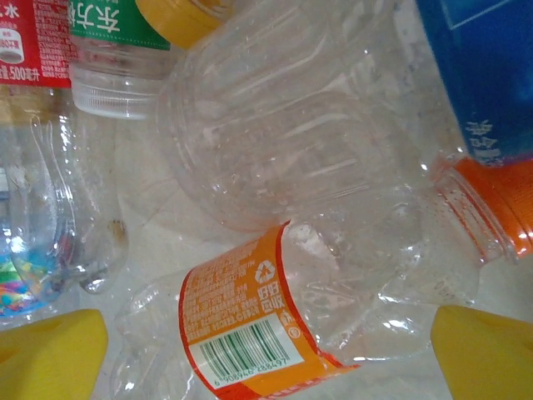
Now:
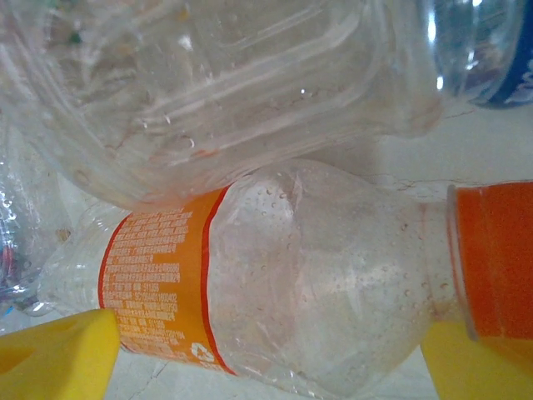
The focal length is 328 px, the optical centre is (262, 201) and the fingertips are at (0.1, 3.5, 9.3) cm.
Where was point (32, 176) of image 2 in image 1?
[93, 173]
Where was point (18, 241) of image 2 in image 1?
[77, 230]
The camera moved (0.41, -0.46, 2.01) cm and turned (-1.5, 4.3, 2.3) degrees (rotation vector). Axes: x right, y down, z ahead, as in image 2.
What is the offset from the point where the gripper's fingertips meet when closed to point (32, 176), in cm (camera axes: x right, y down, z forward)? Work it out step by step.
In image 1: (93, 173)
Lens distortion: small
Corrected for the turn = (93, 173) rotated by (1.5, -4.3, -2.3) degrees = (59, 171)
Disparity in x = 59 - 32 = 27 px
Pixels from centre = 59 - 262 = -203 px
Depth = (focal length × move right - pixels from centre × move ahead) / disparity = (328 × 0.41 - (-203) × 2.01) / 27 = (134.48 - (-408.03)) / 27 = 542.51 / 27 = 20.1 cm
Right of the camera = (x - centre x) × depth / focal length = (32 - 262) × 20.1 / 328 = -14.1 cm
Down from the camera = (y - centre y) × depth / focal length = (176 - 201) × 20.1 / 328 = -1.5 cm
From the fingertips = (right, down, depth) - fingertips = (-14.1, -1.5, 20.1) - (0.1, 3.5, 9.3) = (-14.2, -5.0, 10.8) cm
Would the fingertips close on that exact spot? no
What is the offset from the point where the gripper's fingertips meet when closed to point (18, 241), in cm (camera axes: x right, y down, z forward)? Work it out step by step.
In image 1: (77, 230)
Lens distortion: small
Corrected for the turn = (77, 230) rotated by (1.5, -4.3, -2.3) degrees = (45, 231)
Disparity in x = 45 - 18 = 27 px
Pixels from centre = 45 - 262 = -217 px
Depth = (focal length × move right - pixels from centre × move ahead) / disparity = (328 × 0.41 - (-217) × 2.01) / 27 = (134.48 - (-436.17)) / 27 = 570.65 / 27 = 21.1 cm
Right of the camera ≈ -15.9 cm
Down from the camera ≈ 2.6 cm
From the fingertips = (right, down, depth) - fingertips = (-15.9, 2.6, 21.1) - (0.1, 3.5, 9.3) = (-16.0, -0.9, 11.8) cm
Would the fingertips close on that exact spot? no
